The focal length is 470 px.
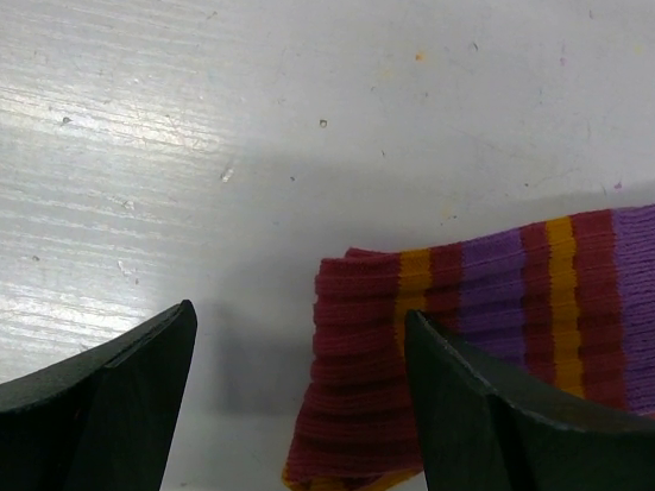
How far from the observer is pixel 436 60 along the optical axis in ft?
0.58

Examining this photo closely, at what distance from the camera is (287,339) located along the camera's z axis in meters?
0.17

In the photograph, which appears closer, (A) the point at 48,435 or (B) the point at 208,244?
(A) the point at 48,435

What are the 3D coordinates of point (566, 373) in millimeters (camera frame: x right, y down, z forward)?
(84, 45, 163)

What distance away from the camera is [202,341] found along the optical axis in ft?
0.56

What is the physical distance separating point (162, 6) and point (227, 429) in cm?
15.3

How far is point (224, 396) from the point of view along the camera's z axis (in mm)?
172

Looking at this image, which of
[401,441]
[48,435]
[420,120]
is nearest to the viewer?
[48,435]

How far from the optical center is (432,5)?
0.17m

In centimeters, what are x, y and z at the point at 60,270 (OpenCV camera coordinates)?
(-9.4, 0.9, 16.0)

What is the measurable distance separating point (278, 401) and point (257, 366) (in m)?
0.02

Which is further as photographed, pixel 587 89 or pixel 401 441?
pixel 587 89

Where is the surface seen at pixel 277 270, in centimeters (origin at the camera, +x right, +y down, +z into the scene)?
(-1.8, 0.9, 17.2)

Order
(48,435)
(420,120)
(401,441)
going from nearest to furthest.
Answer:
(48,435)
(401,441)
(420,120)

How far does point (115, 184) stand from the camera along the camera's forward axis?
0.16 metres

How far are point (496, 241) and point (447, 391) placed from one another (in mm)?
73

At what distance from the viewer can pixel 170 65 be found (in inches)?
6.33

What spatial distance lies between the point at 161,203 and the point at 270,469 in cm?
10.9

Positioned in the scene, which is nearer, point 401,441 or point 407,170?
point 401,441

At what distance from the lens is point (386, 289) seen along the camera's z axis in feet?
0.51

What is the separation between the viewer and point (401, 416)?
0.511 feet

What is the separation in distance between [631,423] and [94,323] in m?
0.16

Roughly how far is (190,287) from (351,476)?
8.6 cm
